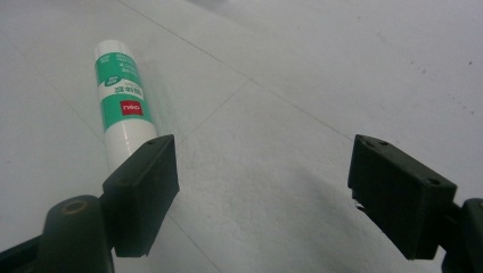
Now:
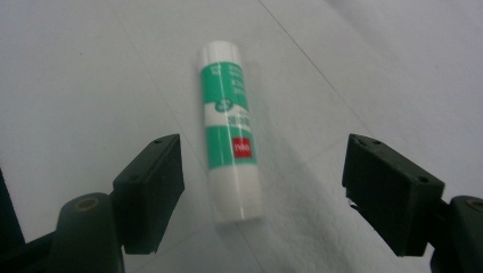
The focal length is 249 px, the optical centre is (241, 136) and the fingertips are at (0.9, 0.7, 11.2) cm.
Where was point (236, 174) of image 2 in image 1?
[124, 126]
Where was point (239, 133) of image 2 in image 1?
[128, 98]
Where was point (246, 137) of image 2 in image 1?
[136, 100]
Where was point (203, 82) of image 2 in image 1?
[96, 72]
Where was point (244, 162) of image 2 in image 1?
[132, 117]
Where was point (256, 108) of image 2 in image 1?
[156, 91]
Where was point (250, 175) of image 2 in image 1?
[139, 127]
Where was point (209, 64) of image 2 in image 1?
[99, 57]
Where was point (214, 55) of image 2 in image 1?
[103, 50]
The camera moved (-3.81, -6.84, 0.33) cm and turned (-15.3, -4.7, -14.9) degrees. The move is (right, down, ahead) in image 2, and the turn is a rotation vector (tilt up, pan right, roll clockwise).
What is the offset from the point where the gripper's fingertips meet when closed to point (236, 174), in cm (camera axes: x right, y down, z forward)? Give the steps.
In image 1: (124, 126)
Lens distortion: small
Corrected for the turn = (124, 126) rotated by (15.3, 4.7, 14.9) degrees = (157, 31)
Parallax in y = 31 - 174 = -143 px
Pixels from centre = 31 - 136 = -105 px
Depth = (focal length * move down - pixels from centre * move ahead) / parallax = (249 * (-6.84) - (-105) * 0.33) / (-143) = (-1703.16 - (-34.65)) / (-143) = -1668.51 / (-143) = 11.7 cm
Right of the camera = (x - centre x) * depth / focal length = (236 - 241) * 11.7 / 249 = -0.2 cm
Down from the camera = (y - centre y) * depth / focal length = (174 - 136) * 11.7 / 249 = 1.8 cm
Offset = (right, down, depth) - fingertips = (-0.2, 1.8, 11.7) - (0.9, 0.7, 11.2) = (-1.1, 1.1, 0.5) cm
Would the fingertips close on that exact spot? maybe
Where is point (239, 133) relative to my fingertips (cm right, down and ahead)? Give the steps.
In image 1: (128, 98)
Lens distortion: small
Corrected for the turn = (128, 98) rotated by (15.3, 4.7, 14.9) degrees = (165, 0)
Parallax in y = 0 - 133 = -133 px
Pixels from centre = 0 - 136 = -136 px
Depth = (focal length * move down - pixels from centre * move ahead) / parallax = (249 * (-6.84) - (-136) * 0.33) / (-133) = (-1703.16 - (-44.88)) / (-133) = -1658.28 / (-133) = 12.5 cm
Right of the camera = (x - centre x) * depth / focal length = (239 - 241) * 12.5 / 249 = -0.1 cm
Down from the camera = (y - centre y) * depth / focal length = (133 - 136) * 12.5 / 249 = -0.2 cm
Offset = (right, down, depth) - fingertips = (-0.1, -0.2, 12.5) - (0.9, 0.7, 11.2) = (-1.0, -0.9, 1.3) cm
Would the fingertips close on that exact spot? maybe
